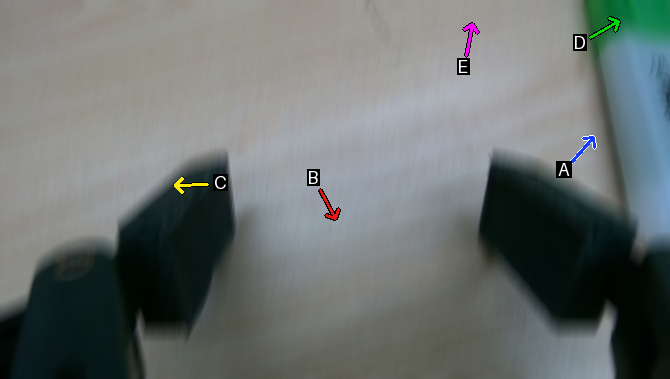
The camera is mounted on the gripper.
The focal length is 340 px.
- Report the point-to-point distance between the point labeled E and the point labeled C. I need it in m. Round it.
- 0.13 metres
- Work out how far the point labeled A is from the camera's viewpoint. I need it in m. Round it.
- 0.12 metres
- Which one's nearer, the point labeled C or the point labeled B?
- the point labeled C
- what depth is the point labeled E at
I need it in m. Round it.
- 0.14 metres
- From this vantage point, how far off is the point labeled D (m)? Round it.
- 0.12 metres
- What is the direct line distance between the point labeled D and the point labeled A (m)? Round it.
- 0.05 metres
